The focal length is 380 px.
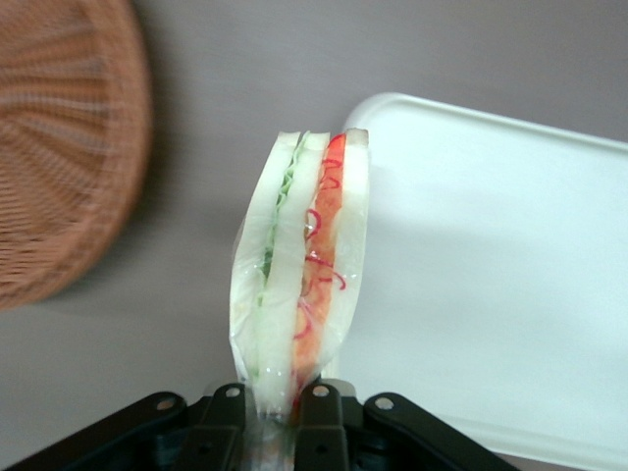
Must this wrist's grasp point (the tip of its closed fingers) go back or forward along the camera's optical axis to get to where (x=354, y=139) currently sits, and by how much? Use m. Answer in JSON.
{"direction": "forward", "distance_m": 0.026}

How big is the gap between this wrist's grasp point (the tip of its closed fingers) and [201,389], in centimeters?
20.5

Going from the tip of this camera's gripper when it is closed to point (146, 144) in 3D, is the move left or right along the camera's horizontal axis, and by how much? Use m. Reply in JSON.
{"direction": "left", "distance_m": 0.090}

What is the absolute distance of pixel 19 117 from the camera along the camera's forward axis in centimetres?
26.4

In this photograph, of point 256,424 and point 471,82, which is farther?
point 471,82

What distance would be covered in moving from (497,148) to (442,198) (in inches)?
2.06

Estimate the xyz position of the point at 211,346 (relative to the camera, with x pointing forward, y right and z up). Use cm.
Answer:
(32.1, -8.9, -9.0)

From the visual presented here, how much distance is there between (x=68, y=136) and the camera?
26.7 cm

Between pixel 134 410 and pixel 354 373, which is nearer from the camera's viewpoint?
pixel 134 410

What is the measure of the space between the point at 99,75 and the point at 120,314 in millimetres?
184

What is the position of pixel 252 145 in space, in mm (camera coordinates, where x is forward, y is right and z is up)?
(279, -47, 70)

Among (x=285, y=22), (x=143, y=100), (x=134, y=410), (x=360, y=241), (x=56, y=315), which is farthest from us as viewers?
(x=56, y=315)

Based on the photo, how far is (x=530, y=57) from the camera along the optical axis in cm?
26.0

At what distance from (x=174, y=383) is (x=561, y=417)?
1.109ft

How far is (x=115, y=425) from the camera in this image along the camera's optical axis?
10.0 centimetres

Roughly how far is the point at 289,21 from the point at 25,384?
373 millimetres

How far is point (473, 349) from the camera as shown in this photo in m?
0.314

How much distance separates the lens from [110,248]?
300mm

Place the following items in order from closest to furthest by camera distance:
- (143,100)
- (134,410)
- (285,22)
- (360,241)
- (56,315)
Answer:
(134,410) → (360,241) → (143,100) → (285,22) → (56,315)

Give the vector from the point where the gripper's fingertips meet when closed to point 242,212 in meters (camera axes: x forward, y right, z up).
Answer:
(0.128, -0.044, 0.074)

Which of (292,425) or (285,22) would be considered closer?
(292,425)

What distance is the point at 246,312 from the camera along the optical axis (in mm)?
133

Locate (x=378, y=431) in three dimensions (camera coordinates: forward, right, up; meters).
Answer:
(0.103, 0.017, -0.052)

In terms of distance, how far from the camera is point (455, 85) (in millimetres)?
266

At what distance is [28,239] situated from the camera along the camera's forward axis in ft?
0.932

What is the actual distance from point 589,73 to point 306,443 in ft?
1.002

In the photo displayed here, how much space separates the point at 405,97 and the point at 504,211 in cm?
11.3
